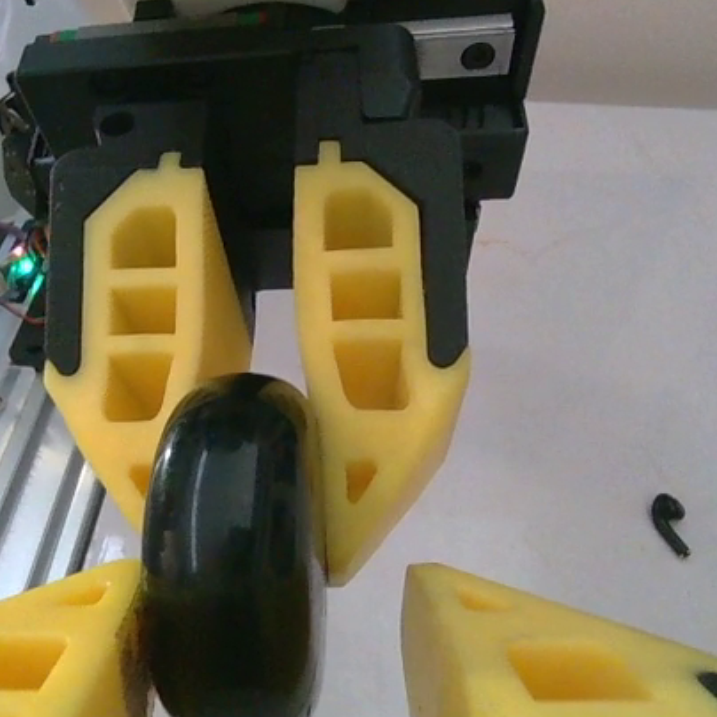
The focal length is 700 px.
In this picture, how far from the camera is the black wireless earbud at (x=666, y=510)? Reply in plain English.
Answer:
From where the picture was taken, the black wireless earbud at (x=666, y=510) is about 352 mm away.
